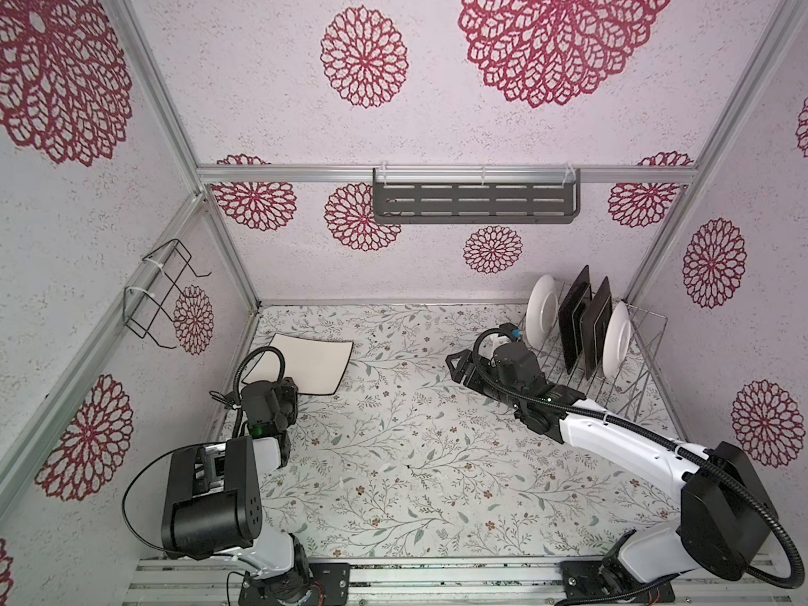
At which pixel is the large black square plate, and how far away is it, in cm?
(577, 298), 98.0 cm
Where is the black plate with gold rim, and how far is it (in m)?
(593, 321), 0.932 m
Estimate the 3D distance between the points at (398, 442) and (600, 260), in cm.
78.1
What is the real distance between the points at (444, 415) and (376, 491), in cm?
24.1
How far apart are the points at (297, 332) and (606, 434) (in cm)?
89.1
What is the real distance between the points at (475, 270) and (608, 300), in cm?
39.1
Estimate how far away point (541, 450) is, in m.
0.937
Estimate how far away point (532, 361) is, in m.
0.631
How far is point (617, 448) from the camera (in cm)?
52.6
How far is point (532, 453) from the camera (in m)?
0.934
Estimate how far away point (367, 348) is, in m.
1.127
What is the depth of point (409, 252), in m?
1.147
